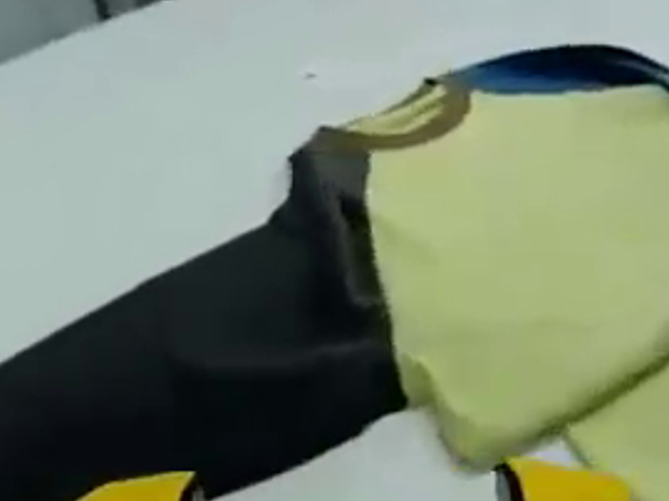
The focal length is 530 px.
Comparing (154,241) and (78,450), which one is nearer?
(78,450)

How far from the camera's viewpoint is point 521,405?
181 mm

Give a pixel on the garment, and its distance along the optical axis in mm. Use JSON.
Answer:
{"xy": [581, 259], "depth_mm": 242}

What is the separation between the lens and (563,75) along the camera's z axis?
40.1 cm

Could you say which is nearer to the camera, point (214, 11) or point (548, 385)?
point (548, 385)

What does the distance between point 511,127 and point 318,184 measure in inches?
6.13

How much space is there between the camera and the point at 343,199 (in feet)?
0.956

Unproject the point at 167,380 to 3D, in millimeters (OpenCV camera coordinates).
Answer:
(-72, 56, 215)

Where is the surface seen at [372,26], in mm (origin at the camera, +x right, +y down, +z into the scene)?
(44, -260, 573)

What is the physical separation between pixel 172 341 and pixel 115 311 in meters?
0.043

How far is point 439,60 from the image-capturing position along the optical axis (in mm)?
472

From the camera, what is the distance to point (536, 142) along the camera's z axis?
0.332m

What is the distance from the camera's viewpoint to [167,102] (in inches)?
18.35

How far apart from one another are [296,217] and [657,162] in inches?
9.19

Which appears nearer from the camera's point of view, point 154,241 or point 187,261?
point 187,261

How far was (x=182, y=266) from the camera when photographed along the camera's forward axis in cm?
27.3

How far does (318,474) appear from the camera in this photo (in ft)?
0.601

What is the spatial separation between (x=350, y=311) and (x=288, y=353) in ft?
0.112

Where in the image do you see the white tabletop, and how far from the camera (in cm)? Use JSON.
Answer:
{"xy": [85, 110], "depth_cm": 48.7}
